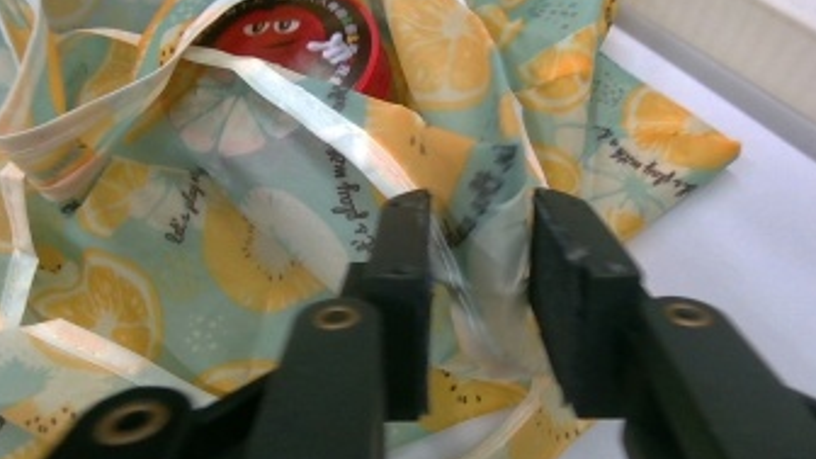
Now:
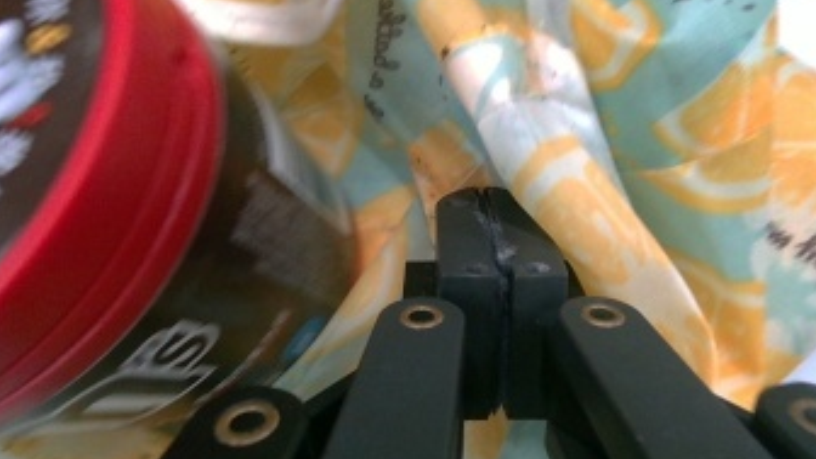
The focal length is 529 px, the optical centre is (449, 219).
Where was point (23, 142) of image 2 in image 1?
[346, 63]
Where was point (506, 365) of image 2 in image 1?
moved
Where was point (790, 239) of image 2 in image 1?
[640, 164]
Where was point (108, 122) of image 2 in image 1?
[373, 60]
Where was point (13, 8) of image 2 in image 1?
[336, 25]
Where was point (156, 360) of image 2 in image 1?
moved
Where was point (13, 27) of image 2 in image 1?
[337, 30]
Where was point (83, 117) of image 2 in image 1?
[365, 57]
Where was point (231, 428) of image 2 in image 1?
on the gripper
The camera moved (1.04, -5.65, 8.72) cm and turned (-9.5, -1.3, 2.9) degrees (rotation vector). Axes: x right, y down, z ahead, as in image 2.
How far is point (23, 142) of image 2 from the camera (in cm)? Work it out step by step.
In image 1: (346, 63)
Lens distortion: small
Without the rotation = (346, 63) rotated by (9.5, 1.3, -2.9) degrees = (342, -32)
Disparity in x = 342 - 23 = 319 px
Pixels from centre = 342 - 449 = -107 px
Depth = (focal length · move right - pixels from centre · move ahead) / disparity = (529 · 1.04 - (-107) · 8.72) / 319 = (550.16 - (-933.04)) / 319 = 1483.2 / 319 = 4.6 cm
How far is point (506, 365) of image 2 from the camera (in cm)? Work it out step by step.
In image 1: it moved, so can't triangulate
Depth by eye ≈ 8.2 cm
